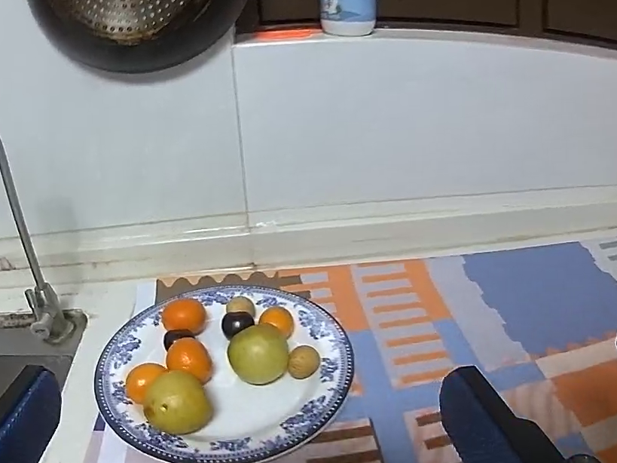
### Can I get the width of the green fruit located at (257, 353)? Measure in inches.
My estimate is 1.9 inches.

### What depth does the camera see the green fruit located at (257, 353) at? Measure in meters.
It's about 0.352 meters away.

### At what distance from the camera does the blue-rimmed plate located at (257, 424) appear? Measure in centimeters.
Looks like 33.1 centimeters.

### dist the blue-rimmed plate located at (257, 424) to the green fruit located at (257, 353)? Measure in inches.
They're about 2.2 inches apart.

